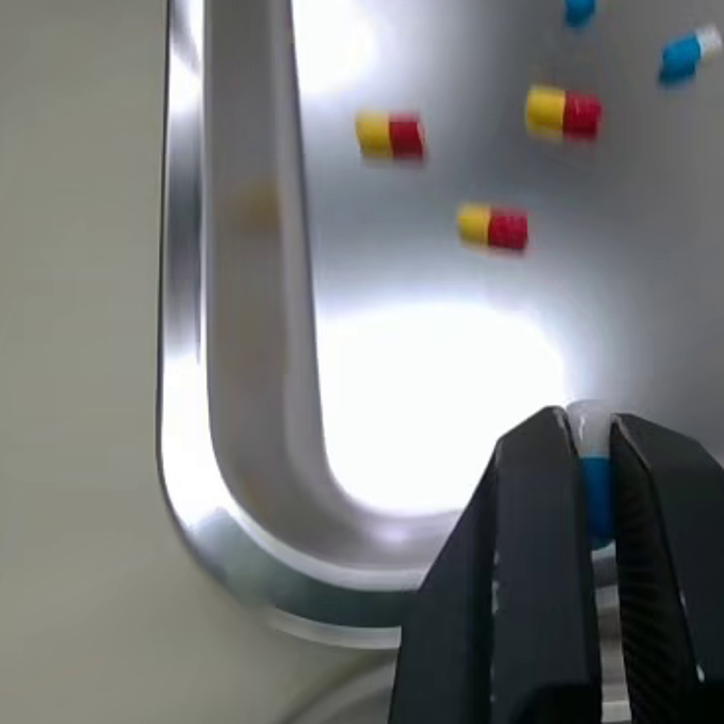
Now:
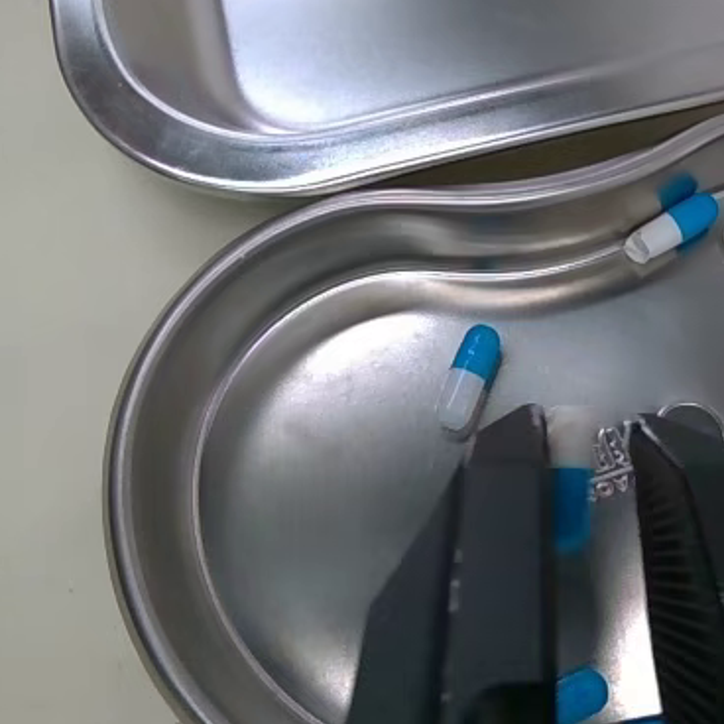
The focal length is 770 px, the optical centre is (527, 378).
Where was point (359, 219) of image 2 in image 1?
hidden
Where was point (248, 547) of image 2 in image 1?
out of view
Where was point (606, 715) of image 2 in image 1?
out of view
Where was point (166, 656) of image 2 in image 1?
out of view
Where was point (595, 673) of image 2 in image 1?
out of view
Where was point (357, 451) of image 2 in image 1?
out of view
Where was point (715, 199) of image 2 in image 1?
out of view
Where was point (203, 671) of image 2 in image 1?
out of view
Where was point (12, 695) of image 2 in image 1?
out of view
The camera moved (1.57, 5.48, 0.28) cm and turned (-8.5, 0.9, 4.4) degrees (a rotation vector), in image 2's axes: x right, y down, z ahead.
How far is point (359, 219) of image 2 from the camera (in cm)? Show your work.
In image 1: hidden, so can't triangulate
Depth by eye ≈ 14.2 cm
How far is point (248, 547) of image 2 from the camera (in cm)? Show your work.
In image 1: out of view, so can't triangulate
Depth by eye ≈ 14.1 cm
